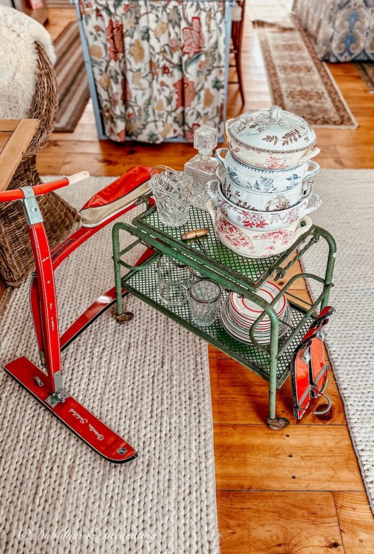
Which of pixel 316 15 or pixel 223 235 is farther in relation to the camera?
pixel 316 15

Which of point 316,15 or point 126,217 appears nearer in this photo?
point 126,217

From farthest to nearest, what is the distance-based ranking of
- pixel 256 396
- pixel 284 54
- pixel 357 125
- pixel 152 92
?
pixel 284 54 > pixel 357 125 > pixel 152 92 > pixel 256 396

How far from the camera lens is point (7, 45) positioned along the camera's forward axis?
59.6 inches

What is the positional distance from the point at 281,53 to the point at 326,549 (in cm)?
348

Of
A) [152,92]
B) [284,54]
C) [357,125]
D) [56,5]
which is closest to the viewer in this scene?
[152,92]

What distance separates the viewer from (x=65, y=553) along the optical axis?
1.07 m

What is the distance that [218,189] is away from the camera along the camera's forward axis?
110 centimetres

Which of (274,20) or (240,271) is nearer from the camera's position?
(240,271)

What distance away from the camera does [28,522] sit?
1120 millimetres

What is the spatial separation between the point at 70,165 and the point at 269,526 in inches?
76.8

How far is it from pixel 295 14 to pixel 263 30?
573mm

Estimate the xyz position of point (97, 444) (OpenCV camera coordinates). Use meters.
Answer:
(-0.25, 0.47, 1.23)

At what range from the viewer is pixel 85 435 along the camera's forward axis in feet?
4.08

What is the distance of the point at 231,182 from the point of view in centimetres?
104

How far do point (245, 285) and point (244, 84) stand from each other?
2.49 m

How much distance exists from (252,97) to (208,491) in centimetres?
254

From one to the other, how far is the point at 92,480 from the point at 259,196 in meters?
0.87

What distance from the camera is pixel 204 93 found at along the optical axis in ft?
7.38

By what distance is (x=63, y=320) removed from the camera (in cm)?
160

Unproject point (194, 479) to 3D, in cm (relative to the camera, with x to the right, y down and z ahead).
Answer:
(2, 55, 119)

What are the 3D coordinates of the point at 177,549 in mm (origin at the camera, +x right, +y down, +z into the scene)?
(-23, 666, 1074)

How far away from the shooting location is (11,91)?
1.56 metres
